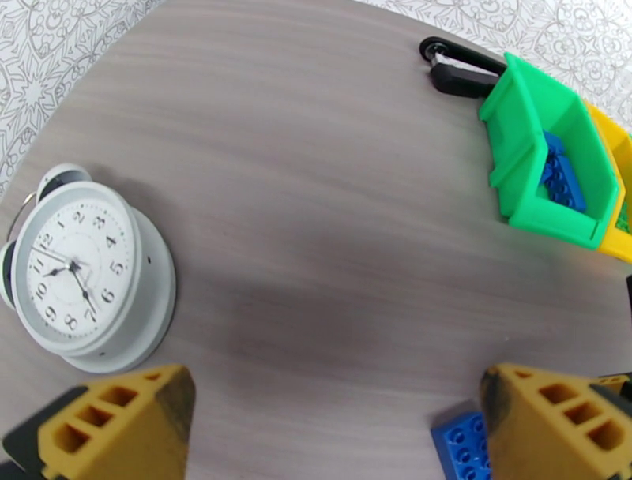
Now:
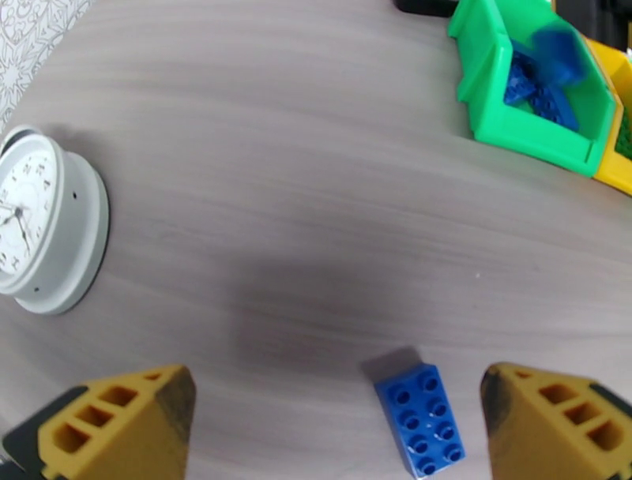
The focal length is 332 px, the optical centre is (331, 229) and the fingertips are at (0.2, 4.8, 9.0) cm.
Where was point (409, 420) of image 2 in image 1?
[463, 455]
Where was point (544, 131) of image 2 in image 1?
[564, 218]
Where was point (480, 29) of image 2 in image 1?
[514, 120]
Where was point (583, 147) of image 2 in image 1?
[590, 227]
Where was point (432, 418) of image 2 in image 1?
[479, 453]
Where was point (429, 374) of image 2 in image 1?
[479, 418]
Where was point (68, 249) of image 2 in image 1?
[139, 315]
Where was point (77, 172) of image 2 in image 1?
[145, 233]
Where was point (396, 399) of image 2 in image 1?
[454, 440]
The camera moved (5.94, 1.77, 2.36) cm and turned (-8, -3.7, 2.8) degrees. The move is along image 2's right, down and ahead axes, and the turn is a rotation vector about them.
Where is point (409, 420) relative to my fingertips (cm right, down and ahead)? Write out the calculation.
Same point in image 1: (463, 455)
Lens distortion: too large to triangulate
Depth ≈ 14.4 cm
Right of the camera ≈ 4.0 cm
Down from the camera ≈ 9.8 cm
From the fingertips = (right, down, depth) - fingertips = (4.0, 9.8, 14.4) - (0.2, 4.8, 9.0) = (3.8, 5.0, 5.4) cm
Between the fingers? no
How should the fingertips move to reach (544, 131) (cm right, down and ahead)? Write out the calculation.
Same point in image 1: (564, 218)
Lens distortion: too large to triangulate
Depth ≈ 18.6 cm
Right of the camera ≈ 15.0 cm
Down from the camera ≈ -6.9 cm
From the fingertips = (right, down, depth) - fingertips = (15.0, -6.9, 18.6) - (0.2, 4.8, 9.0) = (14.8, -11.7, 9.6) cm
Between the fingers? no
